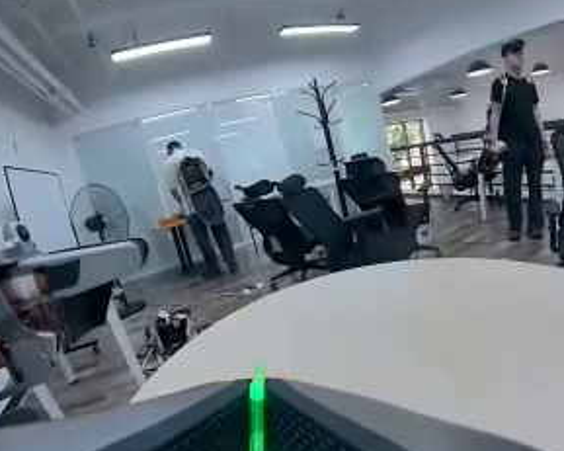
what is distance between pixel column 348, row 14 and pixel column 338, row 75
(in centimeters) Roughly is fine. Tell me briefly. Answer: As the crow flies, pixel column 348, row 14 to pixel column 338, row 75 is 108 cm.
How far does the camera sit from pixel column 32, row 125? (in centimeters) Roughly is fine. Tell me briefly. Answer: The estimated depth of pixel column 32, row 125 from the camera is 299 cm.
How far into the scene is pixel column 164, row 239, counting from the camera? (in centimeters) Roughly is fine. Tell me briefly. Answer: Looking through the camera, pixel column 164, row 239 is about 449 cm away.
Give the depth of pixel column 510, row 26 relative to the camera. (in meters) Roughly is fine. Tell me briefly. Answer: The distance between the lens and pixel column 510, row 26 is 2.78 m.
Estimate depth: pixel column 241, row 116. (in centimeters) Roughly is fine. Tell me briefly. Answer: The depth of pixel column 241, row 116 is 465 cm.
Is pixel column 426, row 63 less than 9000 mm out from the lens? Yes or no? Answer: yes
